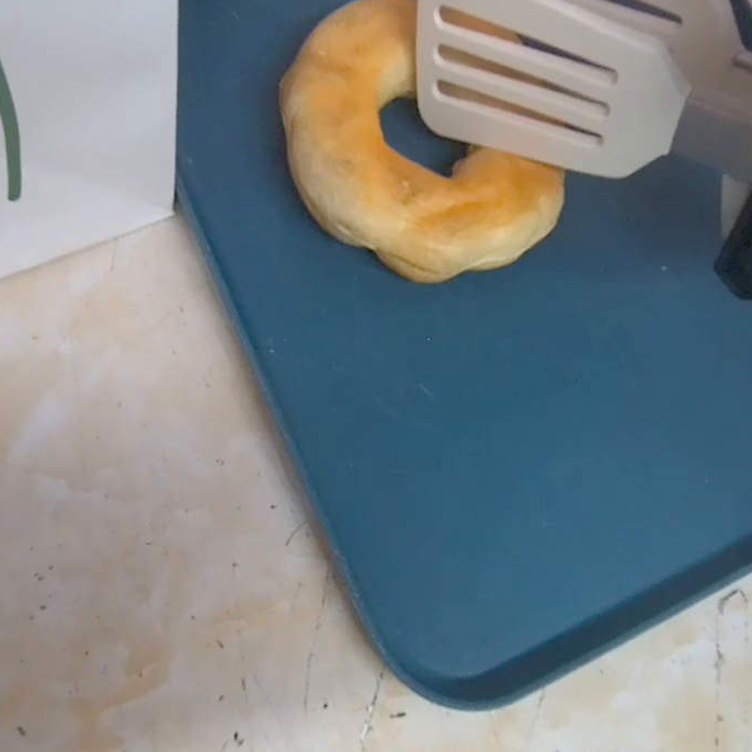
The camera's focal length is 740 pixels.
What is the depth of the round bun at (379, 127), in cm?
24.5
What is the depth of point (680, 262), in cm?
29.5
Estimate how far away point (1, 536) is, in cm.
22.7
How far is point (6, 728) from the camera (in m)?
0.214
